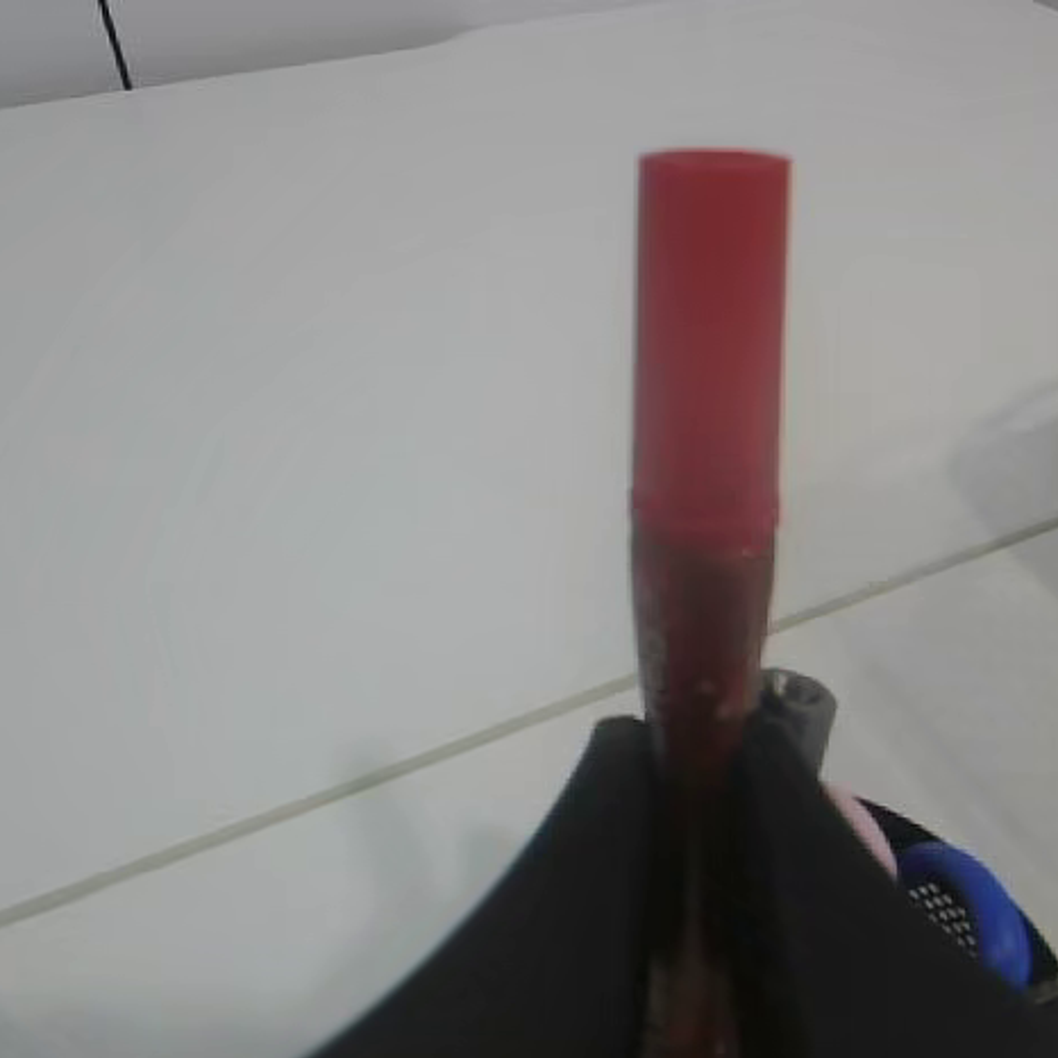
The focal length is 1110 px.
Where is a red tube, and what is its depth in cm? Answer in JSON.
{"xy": [711, 205], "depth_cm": 8.5}
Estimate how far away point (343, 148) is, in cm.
61.2
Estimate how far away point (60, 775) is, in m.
0.294
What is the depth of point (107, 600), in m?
0.344
